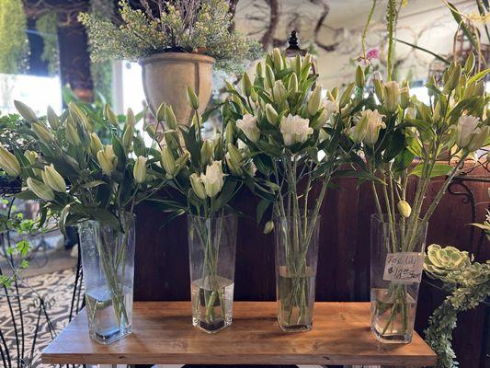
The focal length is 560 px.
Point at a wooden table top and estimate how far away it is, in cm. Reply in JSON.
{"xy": [235, 340], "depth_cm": 140.9}
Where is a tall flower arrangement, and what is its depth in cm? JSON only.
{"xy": [290, 165], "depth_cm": 135.0}
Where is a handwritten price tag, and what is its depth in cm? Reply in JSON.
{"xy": [404, 267], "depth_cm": 136.7}
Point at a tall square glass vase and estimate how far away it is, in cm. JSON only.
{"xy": [108, 279], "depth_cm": 138.1}
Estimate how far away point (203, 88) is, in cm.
171.5
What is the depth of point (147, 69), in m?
1.703
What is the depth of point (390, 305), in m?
1.402
